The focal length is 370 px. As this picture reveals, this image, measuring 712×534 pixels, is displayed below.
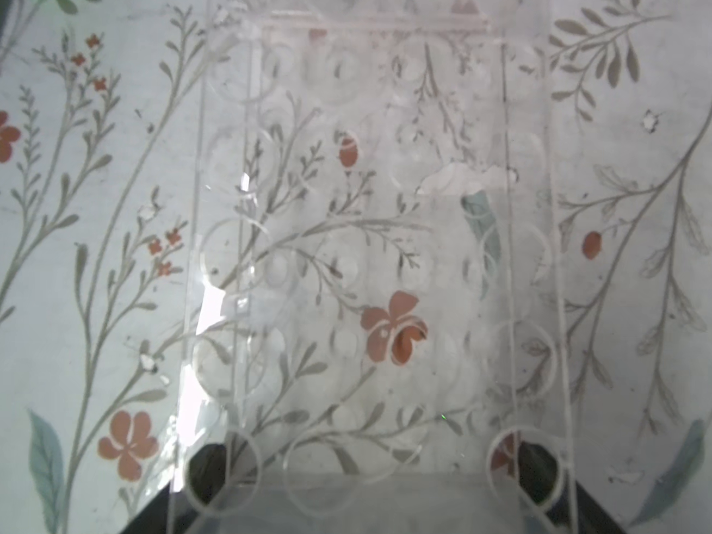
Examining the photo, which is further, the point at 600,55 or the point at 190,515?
the point at 600,55

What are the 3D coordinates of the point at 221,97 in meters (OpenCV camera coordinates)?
(-0.041, -0.049, 0.113)

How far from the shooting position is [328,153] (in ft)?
0.362

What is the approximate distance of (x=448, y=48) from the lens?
0.372 feet

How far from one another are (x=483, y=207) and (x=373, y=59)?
5.5 cm

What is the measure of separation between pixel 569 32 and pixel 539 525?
5.26 inches

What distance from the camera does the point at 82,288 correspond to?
4.22 inches

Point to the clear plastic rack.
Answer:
(375, 224)

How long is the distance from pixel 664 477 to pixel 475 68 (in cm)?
12.5

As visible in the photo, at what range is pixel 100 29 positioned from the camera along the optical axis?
0.379 ft

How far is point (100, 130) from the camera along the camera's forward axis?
0.367 ft

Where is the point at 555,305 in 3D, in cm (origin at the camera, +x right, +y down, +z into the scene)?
(5.9, 1.1, 10.5)

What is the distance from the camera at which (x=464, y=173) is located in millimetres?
109

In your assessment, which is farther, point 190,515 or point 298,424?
point 298,424

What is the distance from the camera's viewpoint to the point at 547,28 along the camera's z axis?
11.4 centimetres

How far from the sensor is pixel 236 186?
110 mm

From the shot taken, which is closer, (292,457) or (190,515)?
(190,515)

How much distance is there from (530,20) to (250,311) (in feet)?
0.404
